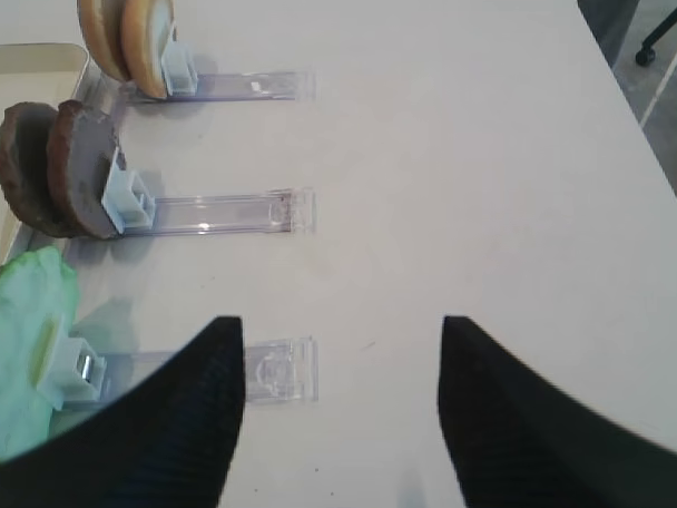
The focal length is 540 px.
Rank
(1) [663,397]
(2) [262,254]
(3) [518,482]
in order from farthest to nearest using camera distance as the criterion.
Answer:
(2) [262,254]
(1) [663,397]
(3) [518,482]

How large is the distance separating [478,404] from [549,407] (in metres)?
0.016

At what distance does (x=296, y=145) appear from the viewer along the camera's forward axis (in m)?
0.449

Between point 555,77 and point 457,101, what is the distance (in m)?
0.097

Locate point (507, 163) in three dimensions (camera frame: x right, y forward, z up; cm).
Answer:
(13.4, 43.2, 7.2)

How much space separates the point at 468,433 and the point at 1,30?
24.96 inches

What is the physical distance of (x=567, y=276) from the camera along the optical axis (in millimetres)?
370

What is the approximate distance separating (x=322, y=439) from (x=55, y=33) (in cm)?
48.4

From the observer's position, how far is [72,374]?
0.302 m

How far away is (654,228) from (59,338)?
0.395m

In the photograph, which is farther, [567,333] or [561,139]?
[561,139]

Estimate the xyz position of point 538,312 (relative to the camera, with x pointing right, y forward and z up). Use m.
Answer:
(0.130, 0.356, -0.038)

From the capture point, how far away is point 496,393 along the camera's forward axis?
86 millimetres

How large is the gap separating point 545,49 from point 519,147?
0.456 feet

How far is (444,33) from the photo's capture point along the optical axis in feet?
1.750

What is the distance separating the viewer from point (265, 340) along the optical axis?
0.349 metres

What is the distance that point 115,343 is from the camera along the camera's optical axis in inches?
13.78

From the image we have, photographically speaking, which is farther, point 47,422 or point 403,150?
point 403,150

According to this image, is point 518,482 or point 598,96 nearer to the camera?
point 518,482

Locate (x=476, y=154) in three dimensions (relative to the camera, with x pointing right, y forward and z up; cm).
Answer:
(11.1, 43.8, 8.1)

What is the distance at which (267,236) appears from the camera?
0.396 meters

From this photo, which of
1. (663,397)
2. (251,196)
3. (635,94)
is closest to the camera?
(663,397)

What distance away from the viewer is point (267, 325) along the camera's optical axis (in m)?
0.354
